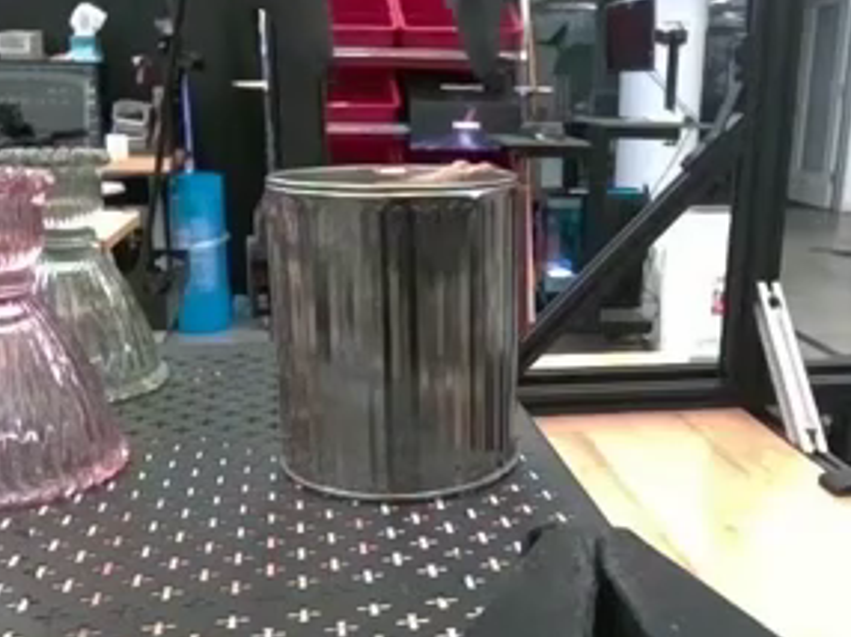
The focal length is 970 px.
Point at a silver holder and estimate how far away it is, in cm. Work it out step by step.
Location: (397, 325)
Endpoints: (275, 336), (516, 330)
Size in pixels = sqrt((516 - 275)^2 + (336 - 330)^2) = 241 px
Actual size ≈ 7.0 cm
Distance from the camera = focal length * actual size / size in pixels = 970 * 7.0 / 241 = 28.2 cm
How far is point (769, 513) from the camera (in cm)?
61.8
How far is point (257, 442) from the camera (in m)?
0.327
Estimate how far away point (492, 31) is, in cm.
32.8
